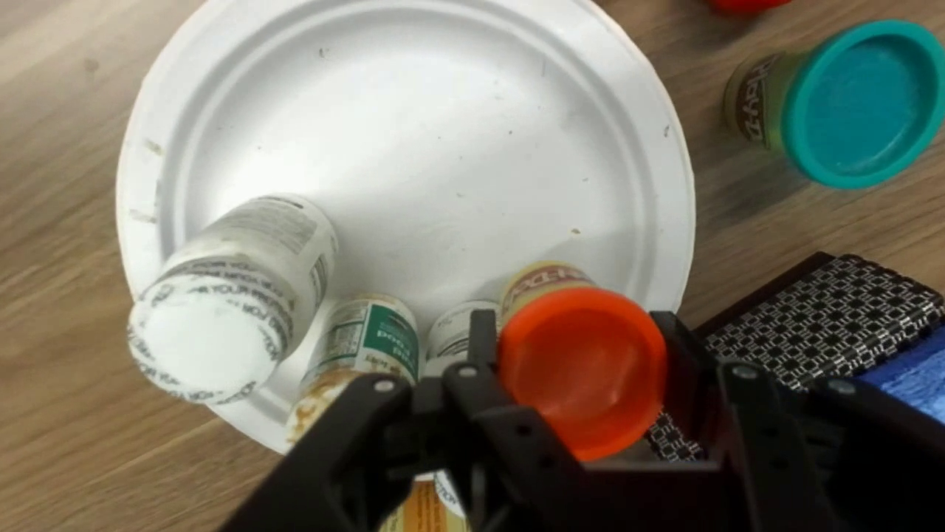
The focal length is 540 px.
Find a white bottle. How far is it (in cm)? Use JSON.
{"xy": [236, 295], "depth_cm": 14.2}
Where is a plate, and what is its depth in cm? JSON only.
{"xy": [413, 132], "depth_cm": 21.1}
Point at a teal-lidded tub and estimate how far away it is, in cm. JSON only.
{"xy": [859, 103], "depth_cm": 17.5}
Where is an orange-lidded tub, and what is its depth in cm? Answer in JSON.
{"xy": [582, 376], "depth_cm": 15.0}
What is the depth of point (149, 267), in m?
0.202
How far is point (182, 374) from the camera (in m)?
0.148
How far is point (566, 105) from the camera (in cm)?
20.7
